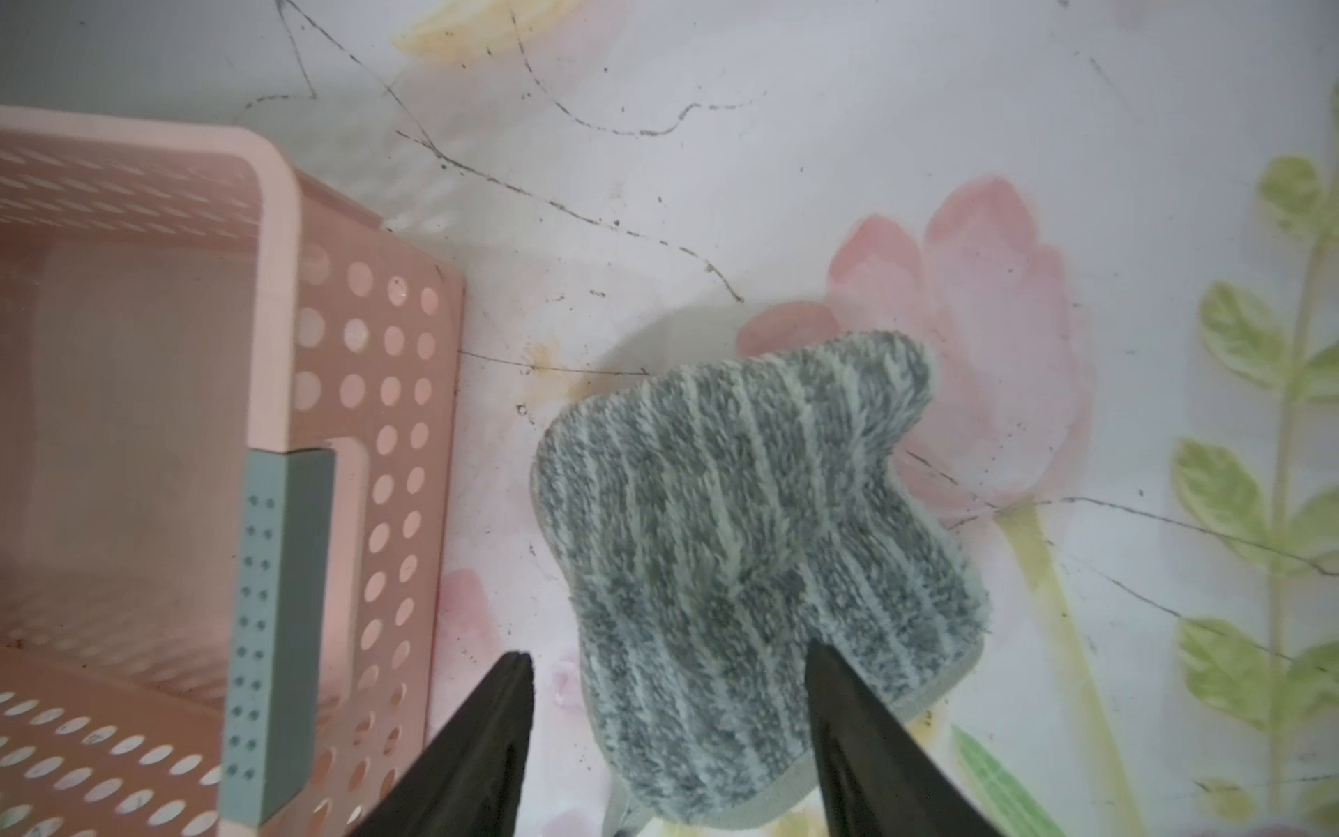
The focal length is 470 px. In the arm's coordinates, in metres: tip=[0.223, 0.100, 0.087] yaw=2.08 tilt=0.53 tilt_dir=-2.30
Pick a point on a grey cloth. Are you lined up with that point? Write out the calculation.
Grey cloth: at (741, 536)
Where the gripper would land: (685, 622)
Error right in the image: about 0.014 m
Error up in the image: about 0.022 m
Image right, in the arm's axes = (cos(yaw), sin(yaw)) = (cos(2.08), sin(2.08)) = (-0.487, 0.873)
Image up, in the arm's axes = (-sin(yaw), cos(yaw)) = (-0.873, -0.487)
Move = error right * image right + error up * image up = 0.014 * (-0.487, 0.873) + 0.022 * (-0.873, -0.487) = (-0.026, 0.002) m
New position = tip + move = (0.223, 0.100) + (-0.026, 0.002) = (0.197, 0.102) m
Length of the move = sqrt((-0.026)^2 + 0.002^2) = 0.026 m
Lined up (within 0.02 m)? 0.026 >= 0.02, so no
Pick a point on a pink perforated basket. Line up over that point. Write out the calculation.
Pink perforated basket: at (220, 318)
Where the gripper would land: (685, 622)
Error right in the image: about -0.211 m
Error up in the image: about 0.090 m
Image right, in the arm's axes = (cos(yaw), sin(yaw)) = (cos(2.08), sin(2.08)) = (-0.487, 0.873)
Image up, in the arm's axes = (-sin(yaw), cos(yaw)) = (-0.873, -0.487)
Move = error right * image right + error up * image up = -0.211 * (-0.487, 0.873) + 0.090 * (-0.873, -0.487) = (0.024, -0.228) m
New position = tip + move = (0.223, 0.100) + (0.024, -0.228) = (0.247, -0.128) m
Length of the move = sqrt(0.024^2 + (-0.228)^2) = 0.229 m
Lined up to begin with (within 0.02 m)? 0.229 >= 0.02, so no
